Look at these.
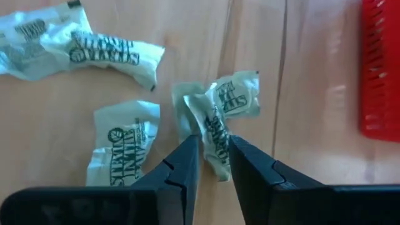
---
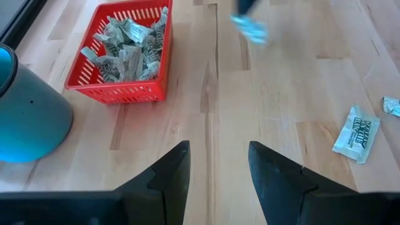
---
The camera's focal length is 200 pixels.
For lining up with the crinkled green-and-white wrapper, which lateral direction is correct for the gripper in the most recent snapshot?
right
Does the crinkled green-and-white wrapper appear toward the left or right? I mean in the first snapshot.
left
